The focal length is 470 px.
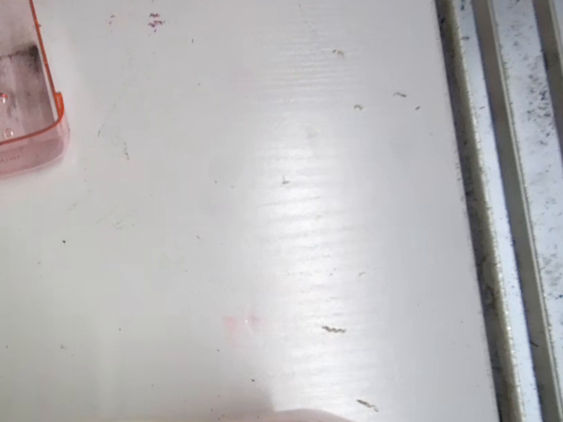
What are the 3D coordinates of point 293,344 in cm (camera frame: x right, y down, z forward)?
(0.5, 5.5, 20.7)

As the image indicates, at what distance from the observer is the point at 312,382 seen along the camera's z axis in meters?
0.206

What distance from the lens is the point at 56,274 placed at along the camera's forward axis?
18.3 centimetres

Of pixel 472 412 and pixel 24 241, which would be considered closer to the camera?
pixel 24 241

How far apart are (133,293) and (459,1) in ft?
0.670

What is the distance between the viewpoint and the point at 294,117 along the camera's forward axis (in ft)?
0.770

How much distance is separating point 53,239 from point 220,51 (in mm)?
114

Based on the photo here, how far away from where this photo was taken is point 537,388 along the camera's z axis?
0.787 feet

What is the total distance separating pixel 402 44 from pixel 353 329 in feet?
0.427

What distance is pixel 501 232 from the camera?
0.815 feet

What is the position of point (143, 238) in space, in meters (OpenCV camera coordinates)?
(-0.060, 0.011, 0.199)

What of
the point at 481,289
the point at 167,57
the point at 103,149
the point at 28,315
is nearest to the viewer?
the point at 28,315

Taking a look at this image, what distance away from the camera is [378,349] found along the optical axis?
219 mm

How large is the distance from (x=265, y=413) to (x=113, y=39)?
17.3 cm

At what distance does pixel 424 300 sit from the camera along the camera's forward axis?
0.757ft

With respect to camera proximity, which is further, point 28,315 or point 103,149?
point 103,149

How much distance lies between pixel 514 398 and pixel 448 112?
0.124m

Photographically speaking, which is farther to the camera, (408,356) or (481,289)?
(481,289)

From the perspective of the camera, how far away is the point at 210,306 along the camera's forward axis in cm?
20.0

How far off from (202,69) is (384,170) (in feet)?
0.310

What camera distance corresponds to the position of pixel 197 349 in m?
0.194

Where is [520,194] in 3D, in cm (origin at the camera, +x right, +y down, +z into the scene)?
(10.3, -0.4, 25.8)

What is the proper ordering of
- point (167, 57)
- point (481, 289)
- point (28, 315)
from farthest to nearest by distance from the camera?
1. point (481, 289)
2. point (167, 57)
3. point (28, 315)
